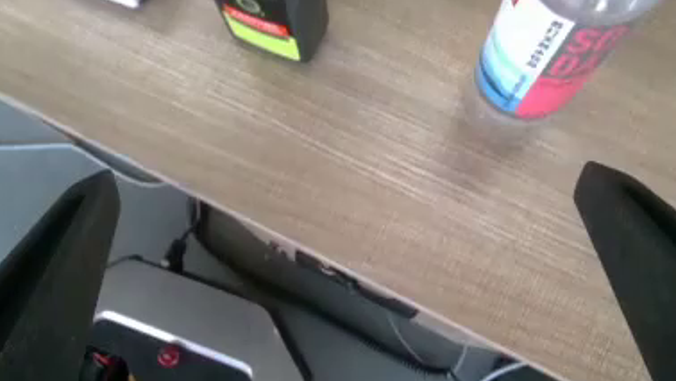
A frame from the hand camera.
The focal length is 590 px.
farther from camera (the spot at pixel (x=372, y=4) vs the spot at pixel (x=582, y=358)): spot at pixel (x=372, y=4)
the spot at pixel (x=564, y=260) depth (m): 0.383
the spot at pixel (x=6, y=326) z distance from camera (m): 0.082
depth of the spot at pixel (x=90, y=106) (m): 0.417
closest to lens, the spot at pixel (x=578, y=9) or the spot at pixel (x=42, y=25): spot at pixel (x=578, y=9)
the spot at pixel (x=42, y=25) to the spot at pixel (x=578, y=9) dist (m): 0.378
